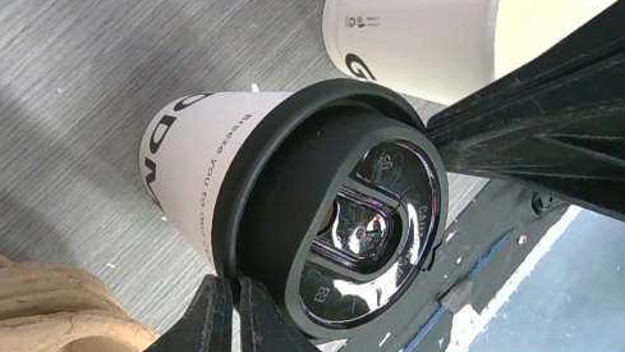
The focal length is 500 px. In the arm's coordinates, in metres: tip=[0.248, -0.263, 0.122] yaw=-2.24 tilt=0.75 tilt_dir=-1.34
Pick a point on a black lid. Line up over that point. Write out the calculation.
Black lid: at (347, 215)
Where the gripper would land: (120, 200)
Gap right in the picture ~ 0.033 m
Gap up in the picture ~ 0.020 m, after correcting for the viewing angle (in raw pixels, the point is below the landing spot)
Picture right, in the arm's axes = (cos(yaw), sin(yaw)) = (cos(-2.24), sin(-2.24)) = (-0.620, -0.784)
Picture up, in the arm's axes = (-sin(yaw), cos(yaw)) = (0.784, -0.620)
Move = gap right * picture right + gap up * picture up = 0.033 * (-0.620, -0.784) + 0.020 * (0.784, -0.620) = (-0.005, -0.038) m
Goal = tip + move = (0.248, -0.263) + (-0.005, -0.038) = (0.243, -0.301) m
Length of the move = sqrt((-0.005)**2 + (-0.038)**2) = 0.038 m
Lined up already (within 0.02 m)? 0.038 >= 0.02, so no
